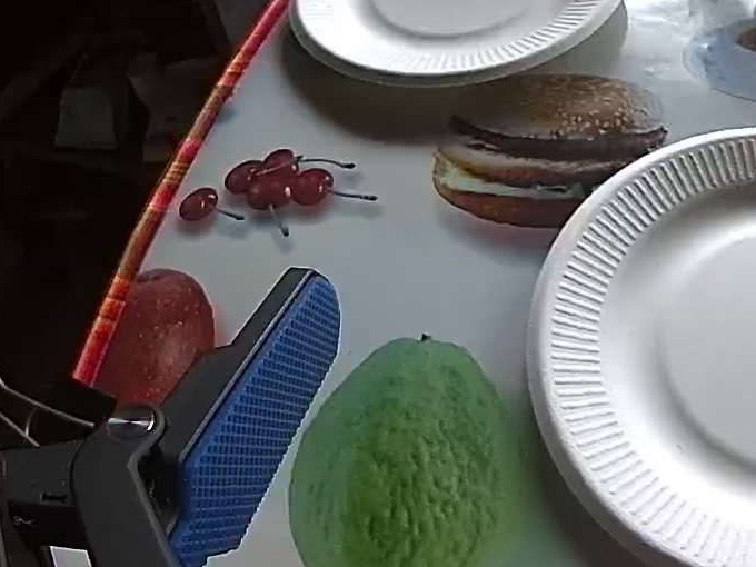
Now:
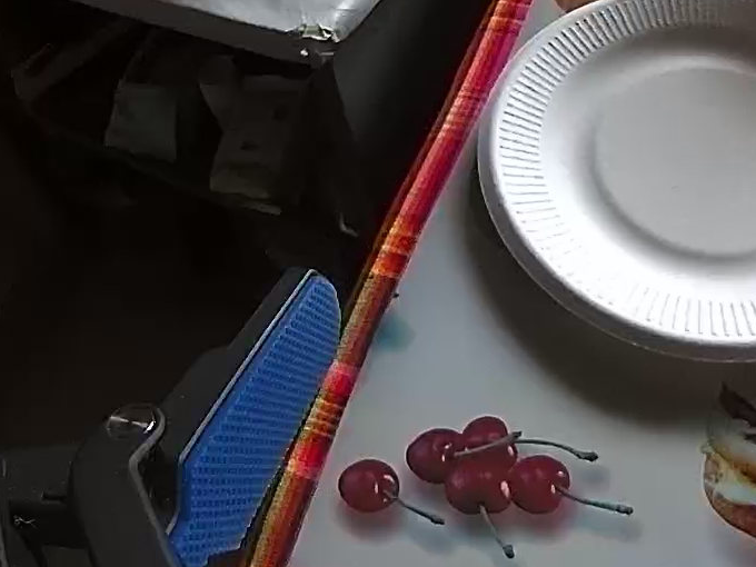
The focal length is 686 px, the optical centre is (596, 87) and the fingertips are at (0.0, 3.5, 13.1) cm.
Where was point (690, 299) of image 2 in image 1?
[431, 57]
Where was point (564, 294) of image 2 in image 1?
[337, 62]
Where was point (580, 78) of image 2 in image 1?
out of view
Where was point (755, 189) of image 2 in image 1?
out of view
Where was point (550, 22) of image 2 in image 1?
out of view
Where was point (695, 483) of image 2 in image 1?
[426, 178]
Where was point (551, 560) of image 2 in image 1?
[315, 235]
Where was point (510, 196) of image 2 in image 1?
[308, 20]
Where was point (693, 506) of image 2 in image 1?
[424, 194]
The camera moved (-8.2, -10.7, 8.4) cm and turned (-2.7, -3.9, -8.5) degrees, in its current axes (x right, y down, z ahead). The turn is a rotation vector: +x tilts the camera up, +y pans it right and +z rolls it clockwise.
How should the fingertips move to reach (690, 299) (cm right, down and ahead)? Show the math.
In image 1: (431, 57)
Lens distortion: small
With the camera's turn undone = (431, 57) rotated by (2.7, 3.9, 8.5) degrees = (487, 5)
Shift in y = 5 - 299 = -294 px
Pixels from centre = 5 - 87 = -82 px
Depth = (focal length · move down - pixels from centre · move ahead) / shift = (686 · (-10.7) - (-82) · 8.4) / (-294) = (-7340.2 - (-688.8)) / (-294) = -6651.4 / (-294) = 22.6 cm
Right of the camera ≈ 3.3 cm
Down from the camera ≈ 7.3 cm
From the fingertips = (right, down, depth) - fingertips = (3.3, 7.3, 22.6) - (0.0, 3.5, 13.1) = (3.3, 3.8, 9.5) cm
Between the fingers? no
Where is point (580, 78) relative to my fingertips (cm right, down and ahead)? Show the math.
In image 1: out of view, so can't triangulate
Depth by eye ≈ 28.4 cm
Right of the camera = (x - centre x) · depth / focal length = (580 - 596) · 28.4 / 686 = -0.7 cm
Down from the camera = (y - centre y) · depth / focal length = (78 - 87) · 28.4 / 686 = -0.4 cm
From the fingertips = (right, down, depth) - fingertips = (-0.7, -0.4, 28.4) - (0.0, 3.5, 13.1) = (-0.7, -3.9, 15.3) cm
Between the fingers? no
